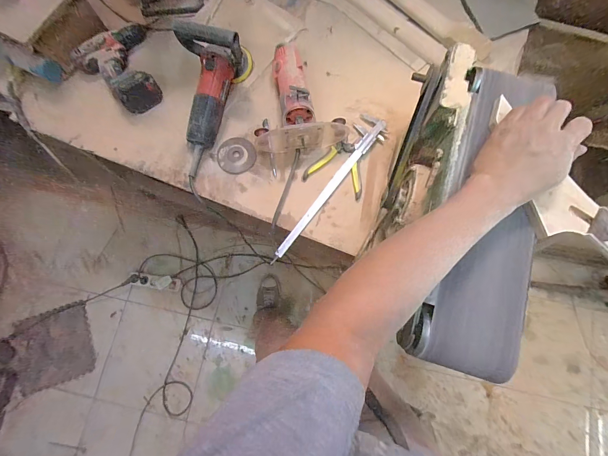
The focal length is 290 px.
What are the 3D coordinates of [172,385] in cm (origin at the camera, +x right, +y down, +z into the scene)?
(-54.2, 65.1, 120.5)

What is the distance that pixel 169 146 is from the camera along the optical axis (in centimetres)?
70.7

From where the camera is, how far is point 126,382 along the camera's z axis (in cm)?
119.4

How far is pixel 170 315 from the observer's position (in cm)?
123.1

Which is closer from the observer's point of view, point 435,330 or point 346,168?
point 435,330

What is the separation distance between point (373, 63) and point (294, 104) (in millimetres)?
258

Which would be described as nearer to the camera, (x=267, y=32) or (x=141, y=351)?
(x=267, y=32)

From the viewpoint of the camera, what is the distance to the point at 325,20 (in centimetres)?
73.8

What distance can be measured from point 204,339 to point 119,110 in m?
0.931

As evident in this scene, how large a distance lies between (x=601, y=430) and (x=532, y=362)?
1.100 feet

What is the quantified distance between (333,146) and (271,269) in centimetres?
72.7

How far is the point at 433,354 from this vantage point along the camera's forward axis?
333 millimetres

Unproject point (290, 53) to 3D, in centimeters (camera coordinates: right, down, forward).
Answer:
(-2.9, -38.1, 63.3)

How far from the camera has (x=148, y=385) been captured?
1.185m

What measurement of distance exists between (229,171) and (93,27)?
1.518 ft

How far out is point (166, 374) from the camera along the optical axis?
47.59 inches

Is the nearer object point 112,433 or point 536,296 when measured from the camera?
point 112,433

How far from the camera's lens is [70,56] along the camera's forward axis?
0.665m

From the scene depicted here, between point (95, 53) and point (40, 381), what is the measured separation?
1310 mm

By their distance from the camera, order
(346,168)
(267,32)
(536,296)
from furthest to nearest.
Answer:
(536,296) > (267,32) > (346,168)

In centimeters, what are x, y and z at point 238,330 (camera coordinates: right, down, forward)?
(-27.9, 43.9, 124.6)

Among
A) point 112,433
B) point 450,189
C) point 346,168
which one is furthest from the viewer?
point 112,433

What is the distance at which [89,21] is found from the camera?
26.03 inches
